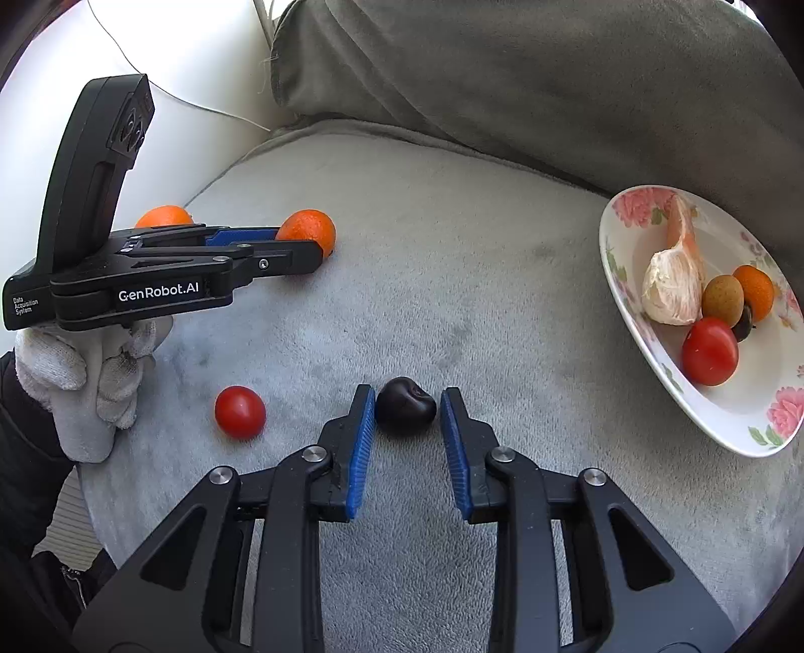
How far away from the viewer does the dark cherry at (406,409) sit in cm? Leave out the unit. 11.3
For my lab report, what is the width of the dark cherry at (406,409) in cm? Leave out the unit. 2.2
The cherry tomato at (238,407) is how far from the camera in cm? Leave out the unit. 11.8
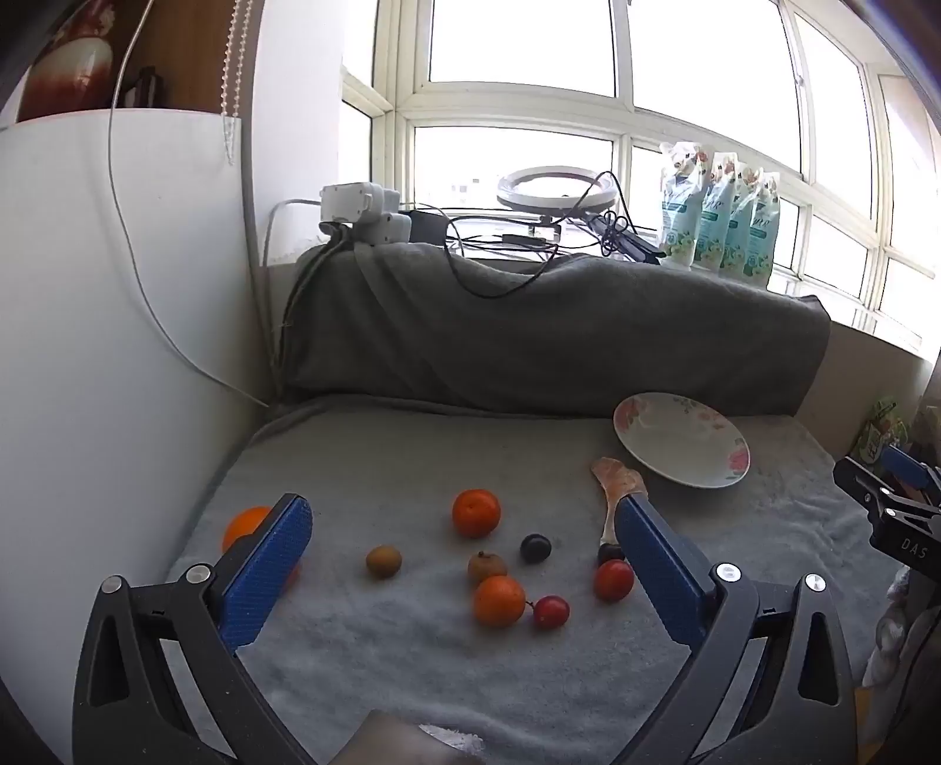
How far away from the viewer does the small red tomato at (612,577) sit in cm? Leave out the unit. 22.2
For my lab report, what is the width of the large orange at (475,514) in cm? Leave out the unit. 4.0
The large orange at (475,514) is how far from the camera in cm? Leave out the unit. 27.7
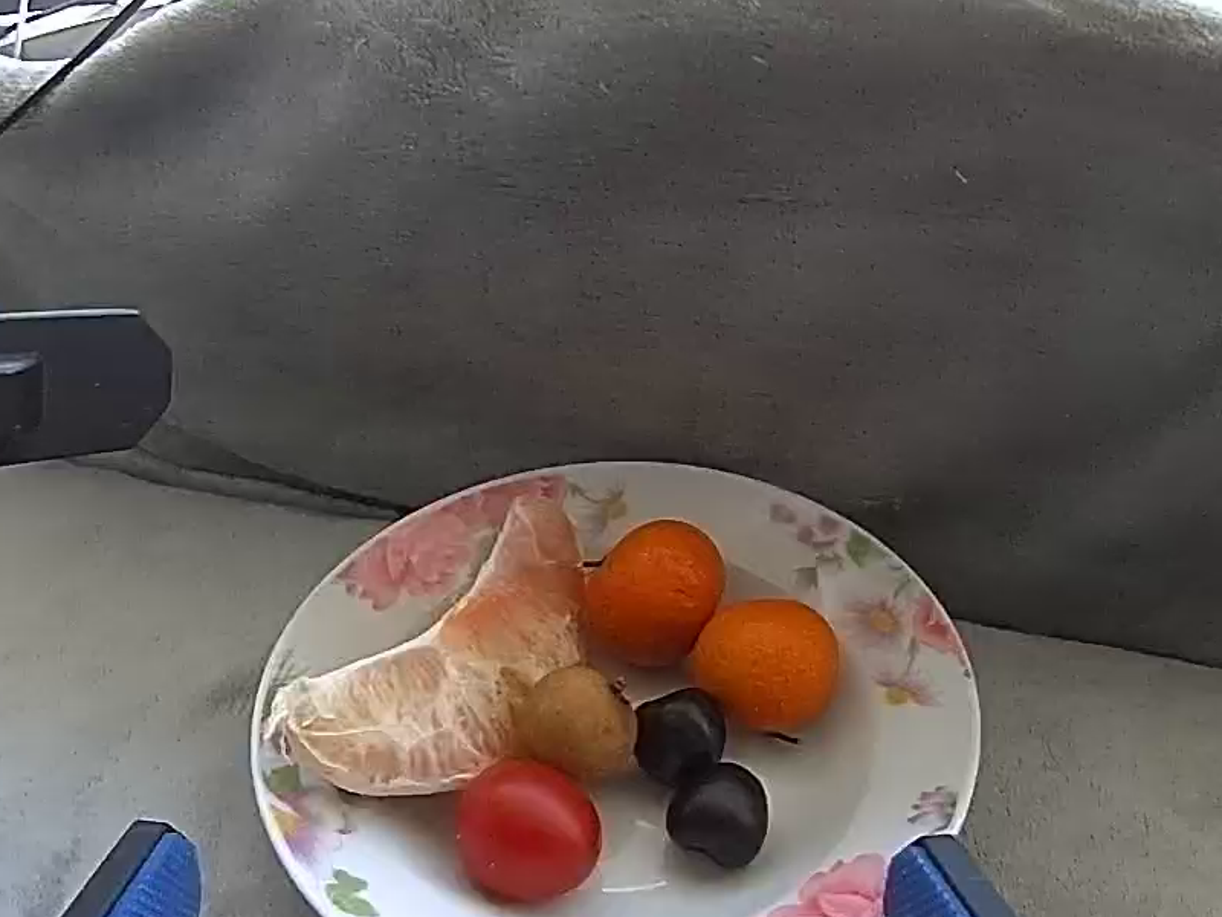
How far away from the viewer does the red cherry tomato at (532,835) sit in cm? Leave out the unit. 19.8
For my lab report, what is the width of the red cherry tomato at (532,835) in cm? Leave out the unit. 3.2
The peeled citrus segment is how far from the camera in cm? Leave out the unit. 21.4
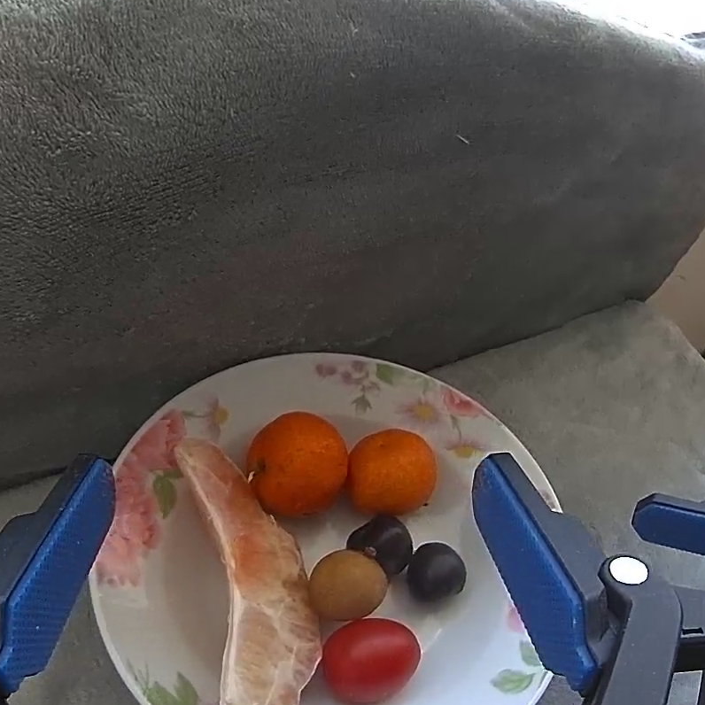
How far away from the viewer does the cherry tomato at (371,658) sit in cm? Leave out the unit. 14.7
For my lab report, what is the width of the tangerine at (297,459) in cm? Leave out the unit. 3.8
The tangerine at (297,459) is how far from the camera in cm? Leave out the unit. 19.2
